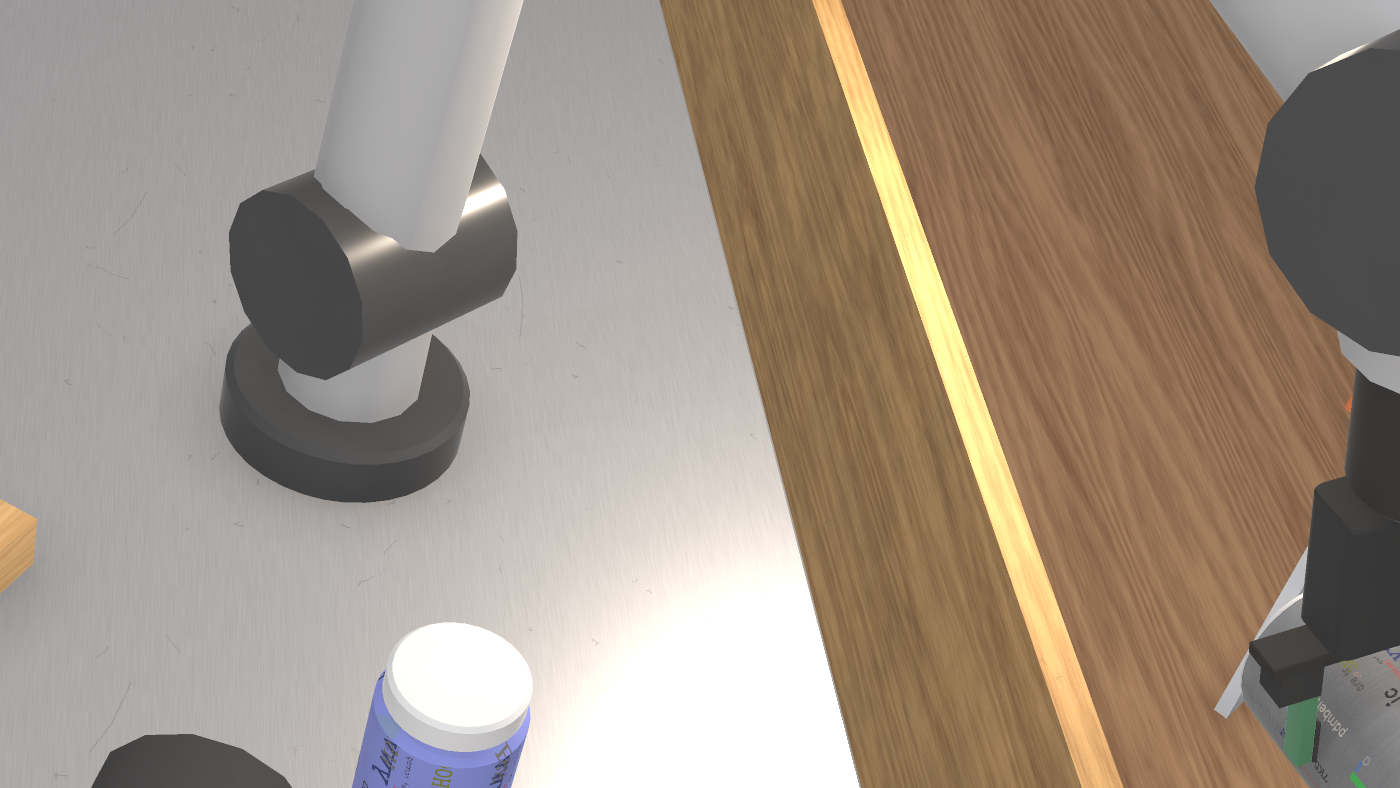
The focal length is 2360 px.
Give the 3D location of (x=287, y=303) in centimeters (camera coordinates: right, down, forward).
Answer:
(-20.2, -4.4, 115.7)

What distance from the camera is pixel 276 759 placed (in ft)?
3.537

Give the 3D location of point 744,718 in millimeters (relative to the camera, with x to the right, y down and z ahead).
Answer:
(22, 160, 1168)

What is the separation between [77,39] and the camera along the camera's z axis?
4.792ft

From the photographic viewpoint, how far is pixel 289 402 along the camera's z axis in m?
1.208

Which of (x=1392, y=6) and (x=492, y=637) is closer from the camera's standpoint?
(x=1392, y=6)

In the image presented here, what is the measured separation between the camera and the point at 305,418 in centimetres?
120.2

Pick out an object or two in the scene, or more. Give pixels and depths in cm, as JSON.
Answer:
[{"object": "jar", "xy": [447, 712], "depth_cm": 93.6}]

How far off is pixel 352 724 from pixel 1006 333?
60.23 inches

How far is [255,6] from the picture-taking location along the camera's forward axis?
153.6cm

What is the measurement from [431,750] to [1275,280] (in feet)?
6.505

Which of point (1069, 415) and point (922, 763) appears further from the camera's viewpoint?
point (1069, 415)

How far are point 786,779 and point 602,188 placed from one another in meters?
0.470

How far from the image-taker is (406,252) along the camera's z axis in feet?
3.731

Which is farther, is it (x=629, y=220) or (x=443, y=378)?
(x=629, y=220)

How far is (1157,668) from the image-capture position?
219.5 cm

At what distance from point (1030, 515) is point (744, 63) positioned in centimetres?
83.5

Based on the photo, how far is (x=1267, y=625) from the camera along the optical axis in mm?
906
